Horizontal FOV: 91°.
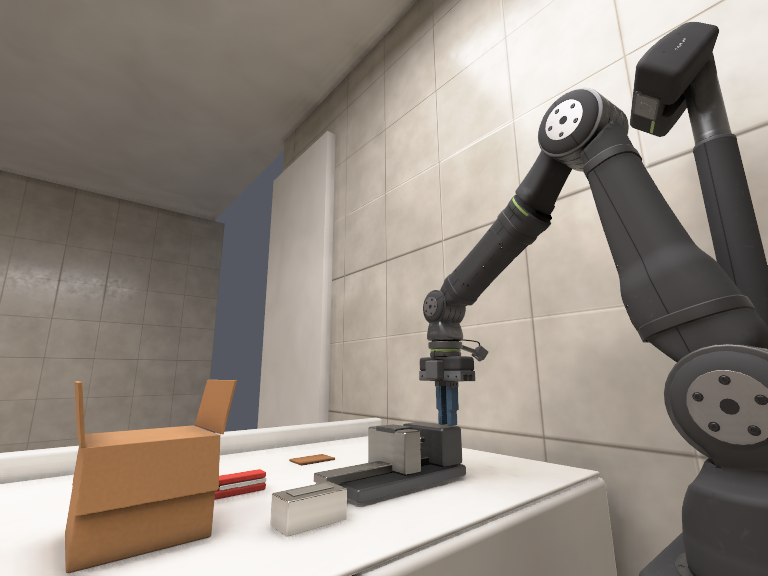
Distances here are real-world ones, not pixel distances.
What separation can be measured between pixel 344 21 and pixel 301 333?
1.453 meters

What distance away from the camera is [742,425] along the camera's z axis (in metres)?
0.356

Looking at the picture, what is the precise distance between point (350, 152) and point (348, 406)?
1.195 metres

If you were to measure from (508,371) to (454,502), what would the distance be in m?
0.514

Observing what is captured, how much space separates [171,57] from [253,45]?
435 mm

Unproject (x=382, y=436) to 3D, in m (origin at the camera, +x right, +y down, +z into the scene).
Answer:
(-0.003, 0.278, 0.710)

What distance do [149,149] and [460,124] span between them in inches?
92.75

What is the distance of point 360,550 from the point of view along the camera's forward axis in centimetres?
43.1

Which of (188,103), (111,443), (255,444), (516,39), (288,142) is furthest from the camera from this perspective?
(288,142)

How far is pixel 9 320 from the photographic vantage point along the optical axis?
9.117ft

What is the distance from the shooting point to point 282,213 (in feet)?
7.512

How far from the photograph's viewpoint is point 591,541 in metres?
0.685

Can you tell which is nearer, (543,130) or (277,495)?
(277,495)

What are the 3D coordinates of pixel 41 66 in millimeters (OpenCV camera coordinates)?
(-1747, -1130, 1934)

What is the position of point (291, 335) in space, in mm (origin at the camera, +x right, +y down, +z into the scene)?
(-481, 247, 1970)

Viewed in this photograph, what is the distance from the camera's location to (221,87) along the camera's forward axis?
2082mm

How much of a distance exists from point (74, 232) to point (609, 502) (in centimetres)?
391.2

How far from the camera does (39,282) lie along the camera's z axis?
9.587 feet

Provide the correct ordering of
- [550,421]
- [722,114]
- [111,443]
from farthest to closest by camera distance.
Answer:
[550,421], [722,114], [111,443]

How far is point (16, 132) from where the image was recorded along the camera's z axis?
2.451 m

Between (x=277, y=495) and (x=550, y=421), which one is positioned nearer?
(x=277, y=495)

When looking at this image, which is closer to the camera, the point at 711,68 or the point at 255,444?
the point at 711,68

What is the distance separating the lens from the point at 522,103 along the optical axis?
3.690ft
